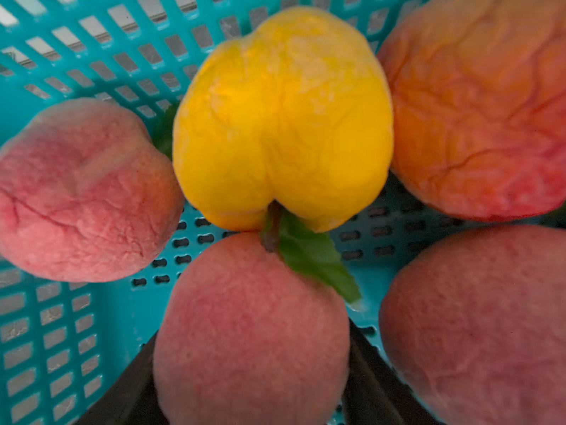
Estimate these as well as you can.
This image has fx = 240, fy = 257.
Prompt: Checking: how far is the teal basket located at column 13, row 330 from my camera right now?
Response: ~9 centimeters

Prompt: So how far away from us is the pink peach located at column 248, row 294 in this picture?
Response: ~7 centimeters

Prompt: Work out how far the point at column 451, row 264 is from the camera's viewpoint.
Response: ~9 centimeters

